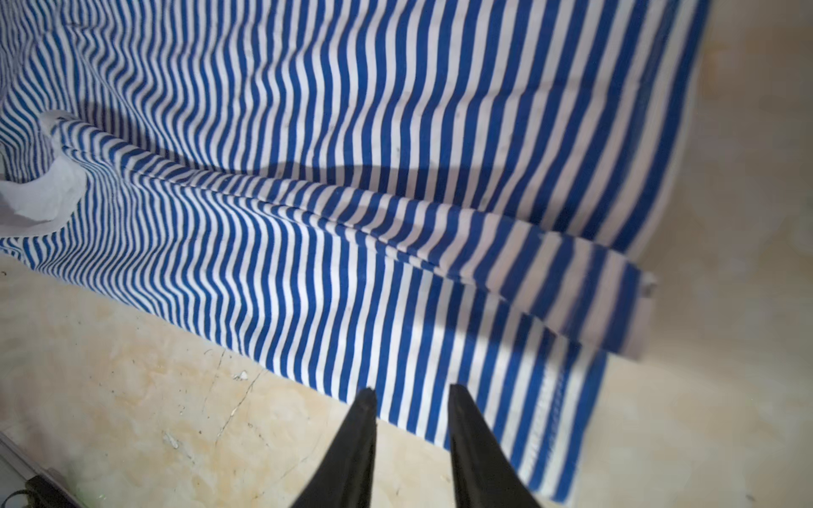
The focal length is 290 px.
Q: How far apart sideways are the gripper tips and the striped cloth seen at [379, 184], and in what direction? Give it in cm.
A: 1.3 cm to the left.
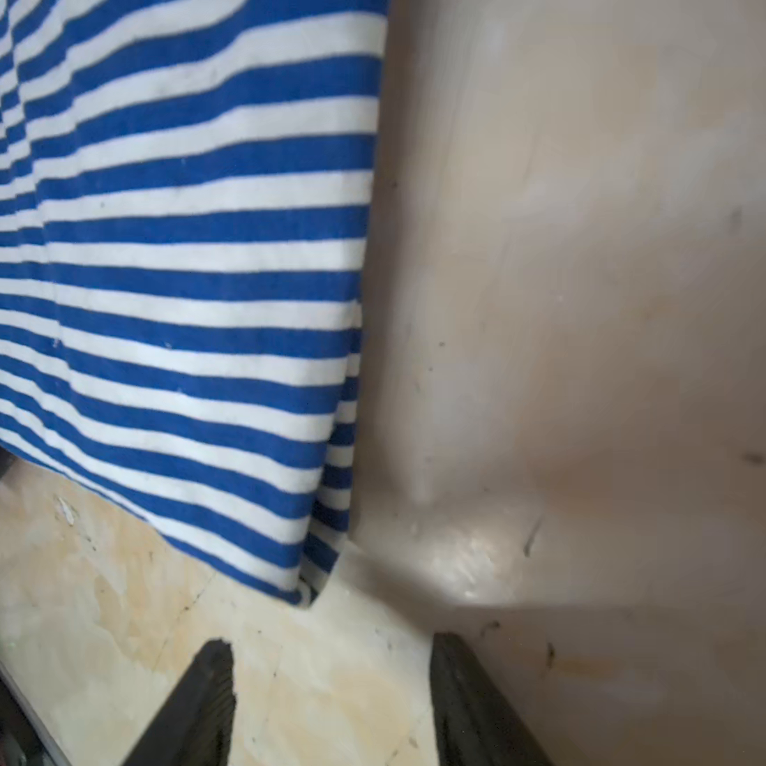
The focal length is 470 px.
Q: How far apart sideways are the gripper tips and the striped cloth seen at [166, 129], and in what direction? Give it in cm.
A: 3.0 cm to the left.
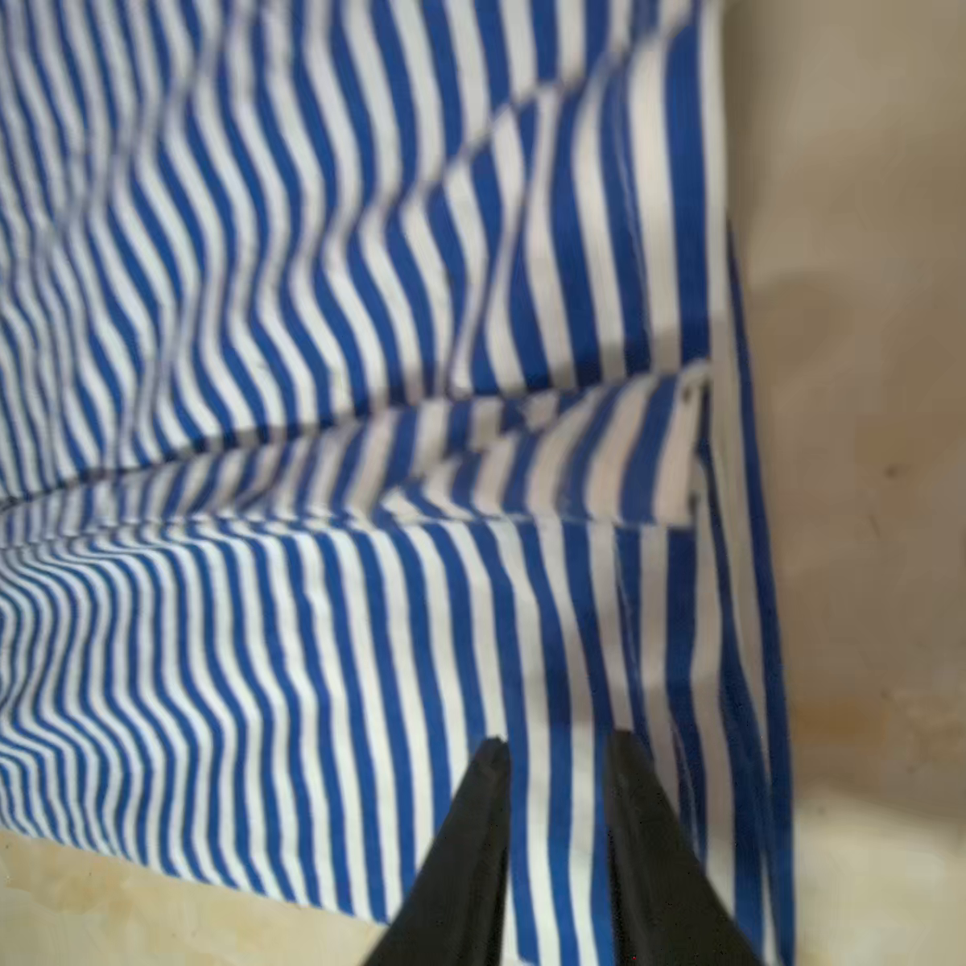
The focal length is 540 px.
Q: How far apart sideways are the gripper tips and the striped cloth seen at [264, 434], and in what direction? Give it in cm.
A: 6.2 cm to the left.
